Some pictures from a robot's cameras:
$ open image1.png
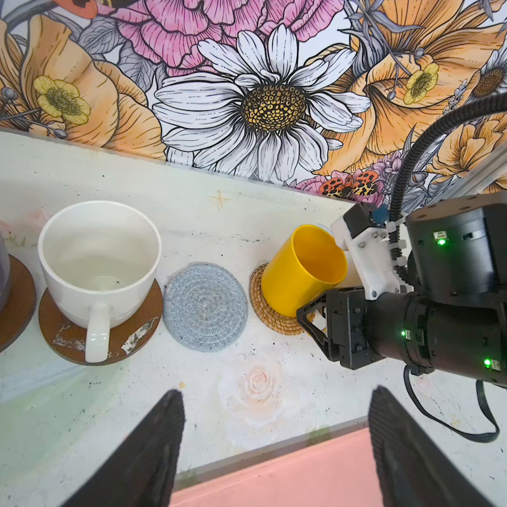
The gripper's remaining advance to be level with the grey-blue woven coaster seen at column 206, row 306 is 21.8 centimeters.
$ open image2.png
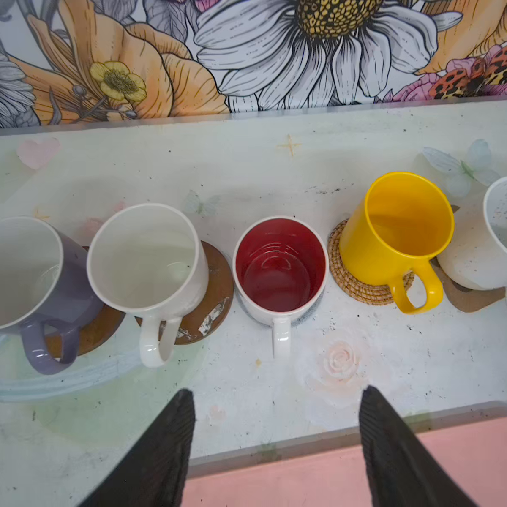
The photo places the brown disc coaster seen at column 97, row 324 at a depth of 29.3 centimeters.
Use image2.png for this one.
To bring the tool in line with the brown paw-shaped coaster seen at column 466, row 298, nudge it right.
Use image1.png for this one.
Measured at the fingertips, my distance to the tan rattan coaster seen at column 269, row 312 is 29.4 centimeters.
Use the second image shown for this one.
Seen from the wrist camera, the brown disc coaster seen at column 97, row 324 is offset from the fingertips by 18.3 centimeters left.
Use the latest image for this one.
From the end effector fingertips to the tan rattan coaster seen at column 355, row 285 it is 25.2 centimeters.
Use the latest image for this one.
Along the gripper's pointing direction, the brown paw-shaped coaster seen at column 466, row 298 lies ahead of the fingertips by 20.5 centimeters.
